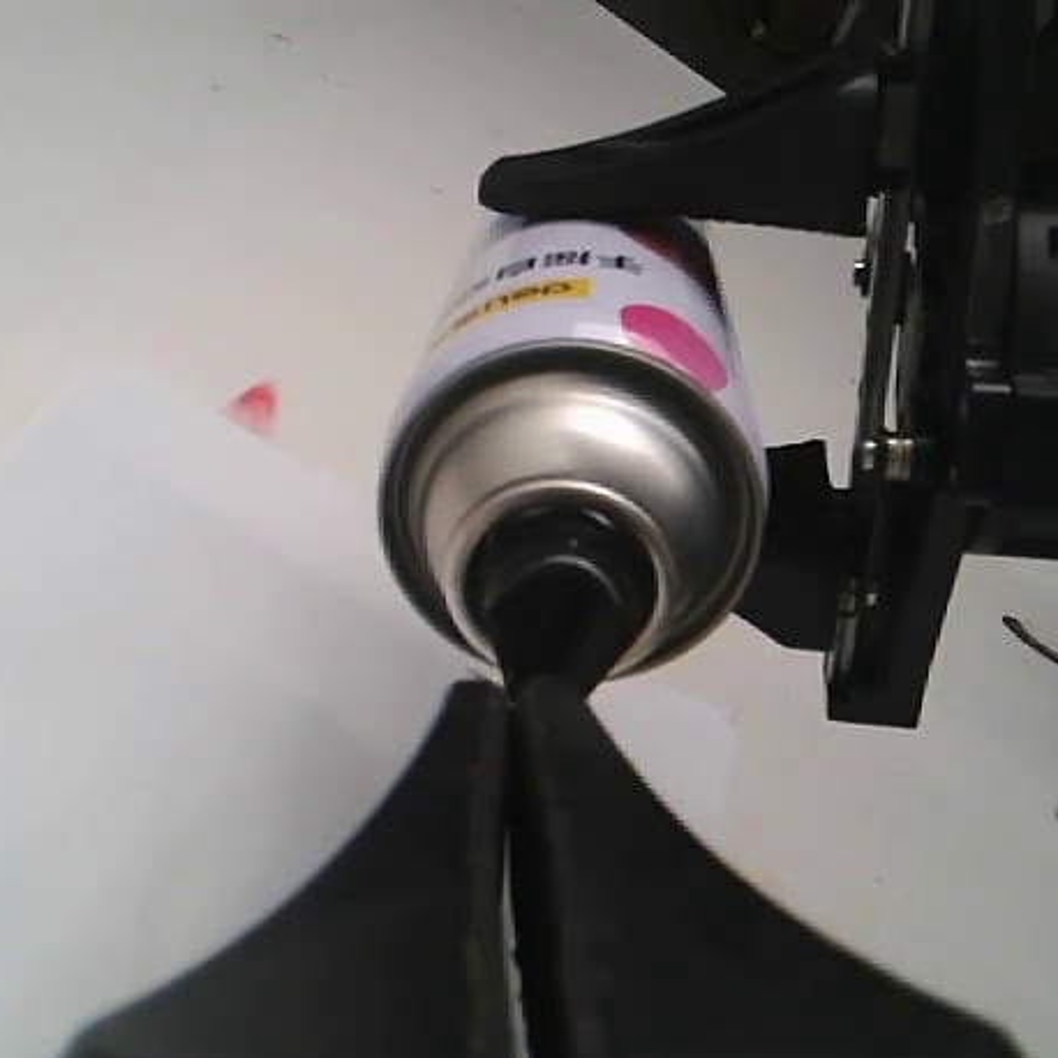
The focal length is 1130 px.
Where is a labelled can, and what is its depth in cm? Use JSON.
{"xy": [578, 386], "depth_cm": 16.1}
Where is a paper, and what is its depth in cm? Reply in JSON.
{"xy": [146, 680], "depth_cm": 28.8}
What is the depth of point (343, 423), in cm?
38.1
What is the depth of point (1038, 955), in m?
0.384
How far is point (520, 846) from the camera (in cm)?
9.7
